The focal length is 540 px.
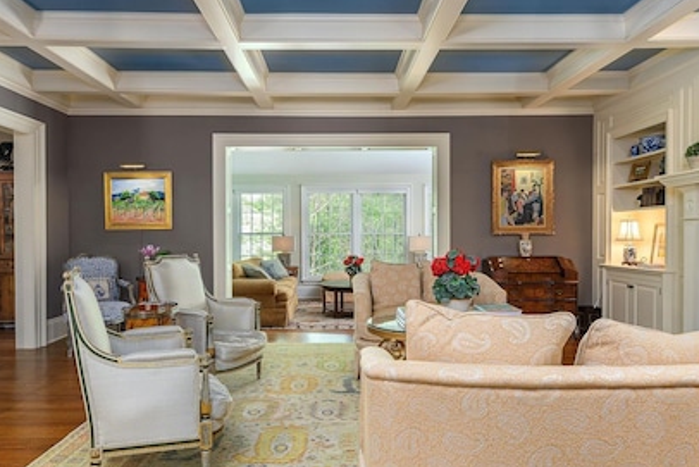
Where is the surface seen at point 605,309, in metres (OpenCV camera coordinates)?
(2.98, 0.89, 6.35)

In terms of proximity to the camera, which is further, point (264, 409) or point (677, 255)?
point (677, 255)

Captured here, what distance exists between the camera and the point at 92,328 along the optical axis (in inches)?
99.3

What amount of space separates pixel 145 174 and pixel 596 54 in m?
5.07

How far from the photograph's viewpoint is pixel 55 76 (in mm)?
5745

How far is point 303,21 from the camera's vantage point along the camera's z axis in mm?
4320

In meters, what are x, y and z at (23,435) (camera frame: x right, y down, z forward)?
(-1.99, 1.23, 3.23)

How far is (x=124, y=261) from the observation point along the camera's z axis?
671 centimetres

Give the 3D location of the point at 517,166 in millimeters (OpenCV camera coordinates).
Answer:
(2040, -803, 6709)

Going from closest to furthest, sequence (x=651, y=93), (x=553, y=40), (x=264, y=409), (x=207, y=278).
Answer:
(x=264, y=409) < (x=553, y=40) < (x=651, y=93) < (x=207, y=278)

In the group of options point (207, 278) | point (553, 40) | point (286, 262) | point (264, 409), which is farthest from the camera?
point (286, 262)

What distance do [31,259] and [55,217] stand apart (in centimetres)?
68

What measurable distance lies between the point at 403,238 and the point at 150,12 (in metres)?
7.28

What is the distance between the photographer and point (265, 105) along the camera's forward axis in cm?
647

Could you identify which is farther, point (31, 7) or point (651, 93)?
point (651, 93)

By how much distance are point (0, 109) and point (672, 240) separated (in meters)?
6.46

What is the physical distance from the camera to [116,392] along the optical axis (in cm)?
242

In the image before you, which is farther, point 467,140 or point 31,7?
point 467,140

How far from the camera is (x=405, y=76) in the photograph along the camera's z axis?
5.40 meters

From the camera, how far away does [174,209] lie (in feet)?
22.1

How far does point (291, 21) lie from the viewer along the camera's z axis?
4.32 m

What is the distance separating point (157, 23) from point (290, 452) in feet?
10.9

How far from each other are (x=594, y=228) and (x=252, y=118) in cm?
441
